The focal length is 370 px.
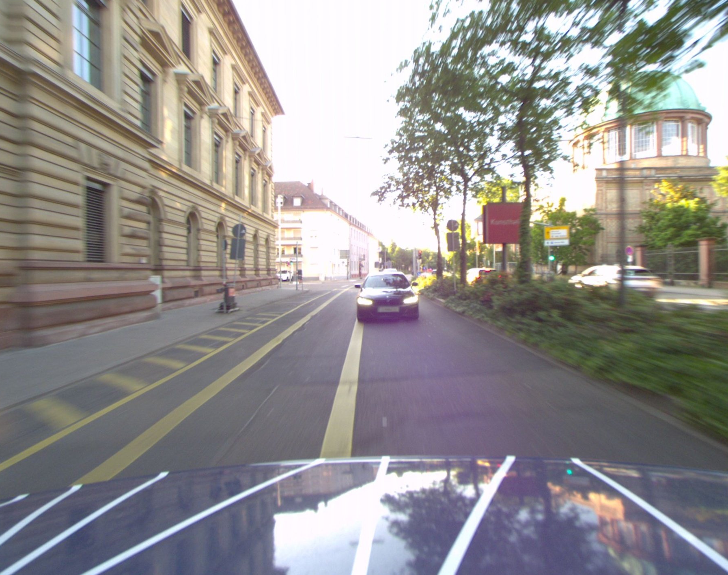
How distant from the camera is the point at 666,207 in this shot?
1094 inches

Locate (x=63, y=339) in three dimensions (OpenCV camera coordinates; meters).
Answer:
(-6.59, 1.13, 8.64)

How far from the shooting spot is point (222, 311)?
48.6 ft

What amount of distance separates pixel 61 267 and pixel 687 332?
12.2 metres

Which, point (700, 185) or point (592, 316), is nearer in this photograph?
point (592, 316)

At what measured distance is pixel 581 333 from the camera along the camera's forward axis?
20.3 ft

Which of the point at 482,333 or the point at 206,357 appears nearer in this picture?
the point at 206,357

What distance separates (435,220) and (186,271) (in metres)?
12.6

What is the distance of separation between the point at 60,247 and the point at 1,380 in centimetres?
343

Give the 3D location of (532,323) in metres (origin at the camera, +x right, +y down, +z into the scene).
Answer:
(3.47, 0.73, 7.40)

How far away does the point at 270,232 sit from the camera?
31.7 m

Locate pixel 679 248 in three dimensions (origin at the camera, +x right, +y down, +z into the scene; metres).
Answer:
(22.62, -2.79, 24.93)

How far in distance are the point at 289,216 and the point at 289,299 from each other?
37.8 meters

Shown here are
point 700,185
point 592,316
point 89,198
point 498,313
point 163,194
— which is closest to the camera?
point 592,316

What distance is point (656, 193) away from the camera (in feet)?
93.7

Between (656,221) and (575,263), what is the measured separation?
689 cm

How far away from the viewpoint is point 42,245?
8.26 metres

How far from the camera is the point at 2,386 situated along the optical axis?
20.1 ft

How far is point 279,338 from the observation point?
9579 mm

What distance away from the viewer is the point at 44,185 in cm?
831

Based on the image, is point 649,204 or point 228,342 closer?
point 228,342

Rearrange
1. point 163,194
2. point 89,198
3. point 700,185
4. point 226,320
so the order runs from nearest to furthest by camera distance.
point 89,198, point 226,320, point 163,194, point 700,185

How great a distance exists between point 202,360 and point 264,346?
1395mm
